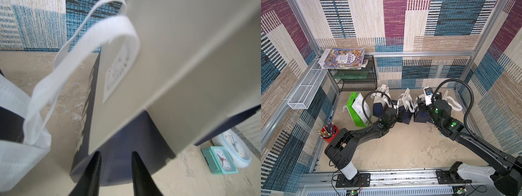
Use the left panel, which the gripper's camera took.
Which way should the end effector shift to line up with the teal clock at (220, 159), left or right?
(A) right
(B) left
(A)
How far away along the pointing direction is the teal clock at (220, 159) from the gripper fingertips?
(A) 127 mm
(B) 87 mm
(A)
